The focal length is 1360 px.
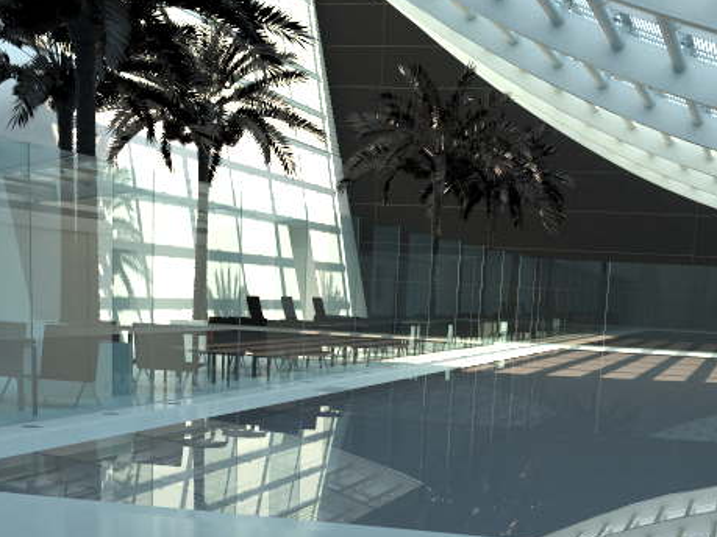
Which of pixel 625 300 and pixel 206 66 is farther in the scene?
pixel 625 300

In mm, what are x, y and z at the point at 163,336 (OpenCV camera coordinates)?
(-2346, 811, 16786)

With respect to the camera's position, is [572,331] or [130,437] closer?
[130,437]

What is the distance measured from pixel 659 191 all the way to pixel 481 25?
62.2 feet

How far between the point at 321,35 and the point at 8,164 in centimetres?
3577

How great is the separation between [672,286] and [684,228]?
2234mm

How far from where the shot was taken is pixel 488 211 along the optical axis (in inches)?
1452

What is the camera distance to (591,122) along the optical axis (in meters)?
33.3

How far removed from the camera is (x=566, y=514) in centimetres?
960

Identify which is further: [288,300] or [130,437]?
[288,300]

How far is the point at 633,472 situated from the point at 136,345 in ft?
21.0

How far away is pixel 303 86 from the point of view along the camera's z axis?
45.7m

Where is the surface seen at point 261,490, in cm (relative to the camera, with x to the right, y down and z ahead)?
(-73, 161, 1008)

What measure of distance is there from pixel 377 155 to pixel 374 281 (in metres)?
9.05

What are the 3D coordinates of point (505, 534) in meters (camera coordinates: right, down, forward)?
(0.94, 1.66, 8.63)

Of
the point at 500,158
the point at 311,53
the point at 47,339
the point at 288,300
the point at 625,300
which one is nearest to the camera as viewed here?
the point at 47,339

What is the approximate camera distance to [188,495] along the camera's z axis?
9694 millimetres

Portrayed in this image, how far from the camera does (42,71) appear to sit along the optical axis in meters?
22.5

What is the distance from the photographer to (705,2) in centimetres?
1487

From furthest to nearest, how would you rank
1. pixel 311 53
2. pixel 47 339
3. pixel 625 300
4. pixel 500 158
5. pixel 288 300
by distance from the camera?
pixel 311 53 > pixel 625 300 > pixel 500 158 > pixel 288 300 > pixel 47 339

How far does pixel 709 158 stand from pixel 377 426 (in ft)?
62.9

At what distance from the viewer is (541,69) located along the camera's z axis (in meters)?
27.6

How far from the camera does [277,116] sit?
29.6 meters
